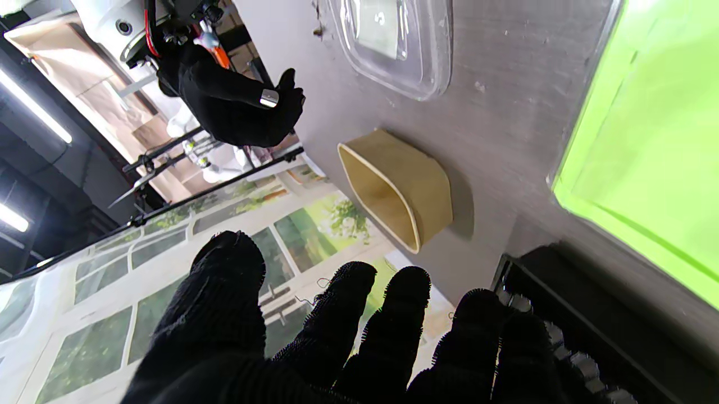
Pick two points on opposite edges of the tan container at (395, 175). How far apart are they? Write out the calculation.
Actual size ≈ 15.1 cm
Opposite edges: (359, 138), (440, 230)
Size in pixels = √((440 − 359)² + (230 − 138)²) = 123 px
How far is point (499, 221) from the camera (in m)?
0.287
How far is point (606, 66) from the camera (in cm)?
13.0
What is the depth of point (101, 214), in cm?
394.5
